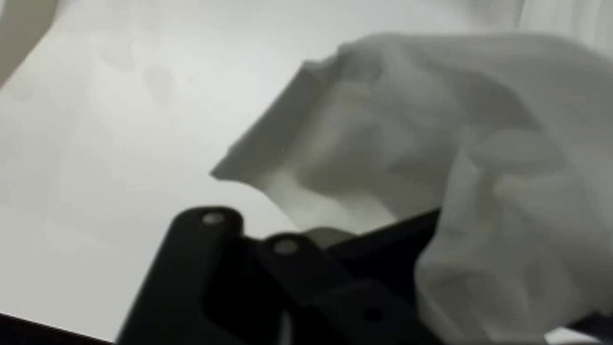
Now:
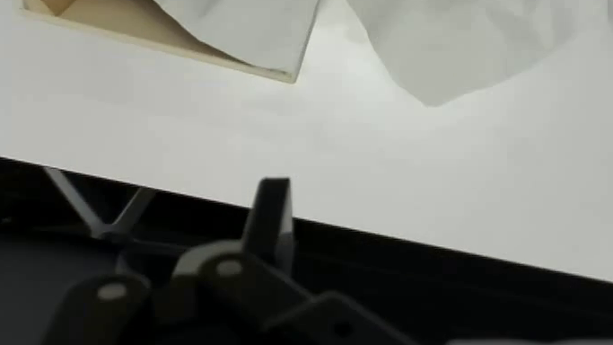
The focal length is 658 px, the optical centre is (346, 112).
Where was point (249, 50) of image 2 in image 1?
out of view
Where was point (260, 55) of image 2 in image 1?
out of view
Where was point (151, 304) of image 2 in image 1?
on the gripper
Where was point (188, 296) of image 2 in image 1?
on the gripper
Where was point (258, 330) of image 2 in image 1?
on the gripper
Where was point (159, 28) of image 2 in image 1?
out of view
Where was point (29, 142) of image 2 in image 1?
out of view
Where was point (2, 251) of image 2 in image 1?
out of view
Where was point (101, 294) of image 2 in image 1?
on the gripper
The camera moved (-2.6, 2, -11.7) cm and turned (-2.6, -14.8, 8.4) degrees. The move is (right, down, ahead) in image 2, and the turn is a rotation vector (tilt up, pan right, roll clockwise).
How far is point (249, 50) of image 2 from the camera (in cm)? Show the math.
Same point in image 1: out of view, so can't triangulate
Estimated depth ≈ 29.6 cm
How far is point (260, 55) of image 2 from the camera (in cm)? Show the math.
Same point in image 1: out of view, so can't triangulate
Estimated depth ≈ 29.5 cm
